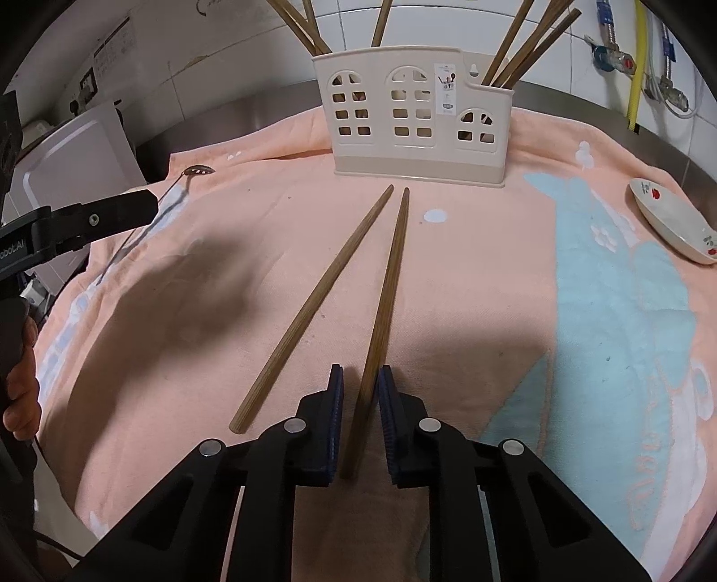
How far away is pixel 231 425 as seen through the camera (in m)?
0.118

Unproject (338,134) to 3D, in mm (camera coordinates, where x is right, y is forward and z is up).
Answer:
(-21, 254, 181)

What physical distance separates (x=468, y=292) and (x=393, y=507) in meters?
0.123

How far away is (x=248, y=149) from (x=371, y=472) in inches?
17.65

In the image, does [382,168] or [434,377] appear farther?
[382,168]

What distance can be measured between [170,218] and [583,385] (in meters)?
0.452

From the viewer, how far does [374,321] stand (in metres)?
0.150

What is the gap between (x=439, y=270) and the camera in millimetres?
170

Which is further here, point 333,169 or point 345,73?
point 333,169

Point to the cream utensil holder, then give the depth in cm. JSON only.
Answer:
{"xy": [412, 117], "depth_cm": 21.1}

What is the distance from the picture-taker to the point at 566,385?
107mm

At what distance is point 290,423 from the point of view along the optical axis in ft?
0.255

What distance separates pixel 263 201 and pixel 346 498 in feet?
0.898

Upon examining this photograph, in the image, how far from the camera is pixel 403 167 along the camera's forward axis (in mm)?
256

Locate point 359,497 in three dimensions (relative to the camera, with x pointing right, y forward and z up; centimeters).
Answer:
(0.1, 9.3, -7.9)

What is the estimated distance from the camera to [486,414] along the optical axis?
0.355ft

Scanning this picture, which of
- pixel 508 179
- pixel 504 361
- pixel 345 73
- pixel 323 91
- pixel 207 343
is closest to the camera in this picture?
pixel 504 361

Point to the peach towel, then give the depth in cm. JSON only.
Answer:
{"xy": [471, 314], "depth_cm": 14.5}

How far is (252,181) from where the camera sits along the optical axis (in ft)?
1.026
